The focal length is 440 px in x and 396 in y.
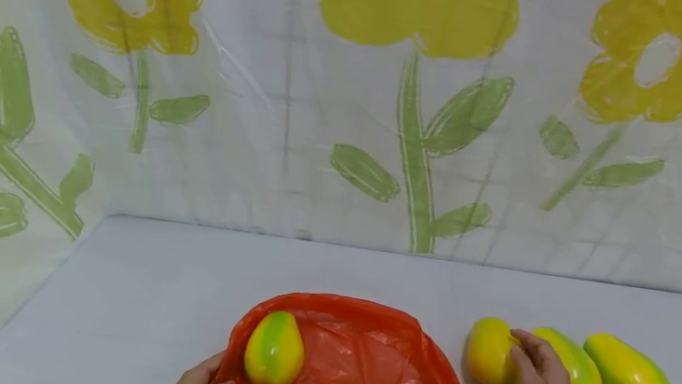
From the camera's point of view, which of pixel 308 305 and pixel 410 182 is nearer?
pixel 308 305

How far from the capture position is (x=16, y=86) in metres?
0.48

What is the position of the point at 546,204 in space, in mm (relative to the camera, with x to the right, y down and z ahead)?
(288, 20, 631)

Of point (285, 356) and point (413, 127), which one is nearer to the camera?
point (285, 356)

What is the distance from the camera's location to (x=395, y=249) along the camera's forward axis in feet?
2.38

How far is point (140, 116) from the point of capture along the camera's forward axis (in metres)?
0.60

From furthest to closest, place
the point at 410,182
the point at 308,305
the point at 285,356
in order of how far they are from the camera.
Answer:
the point at 410,182, the point at 308,305, the point at 285,356

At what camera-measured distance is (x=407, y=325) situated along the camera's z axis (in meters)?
0.57

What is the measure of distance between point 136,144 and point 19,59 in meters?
0.17

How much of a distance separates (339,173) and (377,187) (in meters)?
0.06

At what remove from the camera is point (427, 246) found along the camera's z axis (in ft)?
2.35

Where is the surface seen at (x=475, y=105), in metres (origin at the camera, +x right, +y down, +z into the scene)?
(0.166, -0.119, 0.559)

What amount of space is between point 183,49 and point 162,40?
0.090 feet

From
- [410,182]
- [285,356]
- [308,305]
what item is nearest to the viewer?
[285,356]

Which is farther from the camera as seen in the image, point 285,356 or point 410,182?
point 410,182

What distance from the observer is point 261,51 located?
55.4 cm

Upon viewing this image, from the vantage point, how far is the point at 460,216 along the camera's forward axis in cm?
66.5

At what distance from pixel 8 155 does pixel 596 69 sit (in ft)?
2.21

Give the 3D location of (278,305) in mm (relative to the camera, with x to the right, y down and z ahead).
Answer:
(-78, 158, 541)

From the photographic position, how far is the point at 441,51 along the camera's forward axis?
1.716 feet

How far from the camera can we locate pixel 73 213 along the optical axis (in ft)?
2.08

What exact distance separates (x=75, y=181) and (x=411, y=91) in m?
0.48

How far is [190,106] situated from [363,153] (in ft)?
0.80
